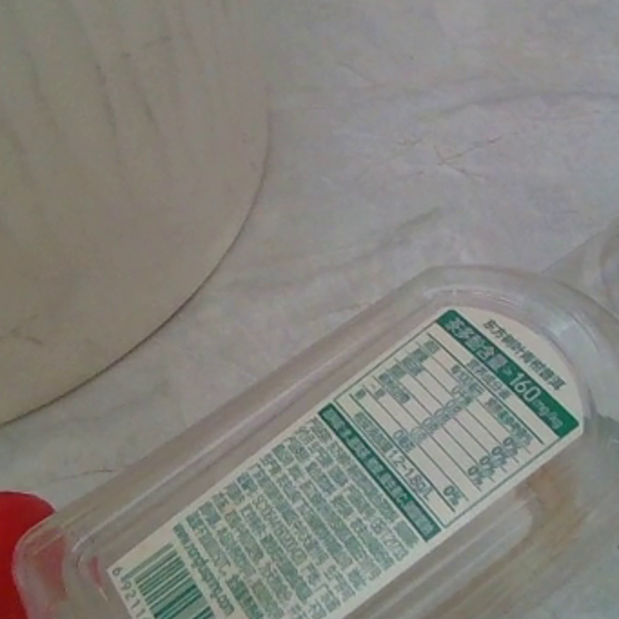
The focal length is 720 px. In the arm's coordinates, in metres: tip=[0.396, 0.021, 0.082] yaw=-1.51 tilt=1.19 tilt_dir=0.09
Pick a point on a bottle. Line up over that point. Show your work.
Bottle: pixel (345, 530)
Where the gripper would land: (344, 557)
Gap right in the picture ≈ 0.000 m
Gap up in the picture ≈ 0.004 m
Picture right, in the arm's axes = (cos(yaw), sin(yaw)) = (cos(-1.51), sin(-1.51)) = (0.061, -0.998)
Picture up, in the arm's axes = (-sin(yaw), cos(yaw)) = (0.998, 0.061)
Move = gap right × picture right + gap up × picture up = 0.000 × (0.061, -0.998) + 0.004 × (0.998, 0.061) = (0.004, 0.000) m
New position = tip + move = (0.396, 0.021) + (0.004, 0.000) = (0.400, 0.021) m
Length of the move = √(0.004² + 0.000²) = 0.004 m
Lined up before moving (within 0.02 m)? 0.004 < 0.02, so yes
